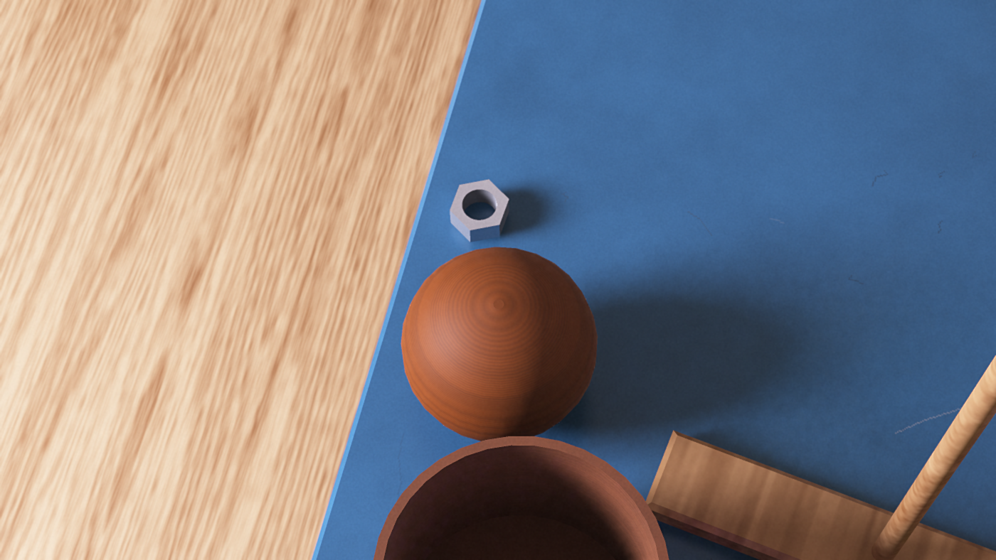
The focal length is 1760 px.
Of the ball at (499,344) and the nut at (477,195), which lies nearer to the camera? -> The ball is nearer.
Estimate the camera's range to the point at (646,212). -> Maybe 65.9 cm.
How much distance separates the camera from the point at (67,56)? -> Approximately 164.1 cm.
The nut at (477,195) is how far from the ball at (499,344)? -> They're about 10.4 cm apart.
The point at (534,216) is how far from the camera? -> That's 65.8 cm.
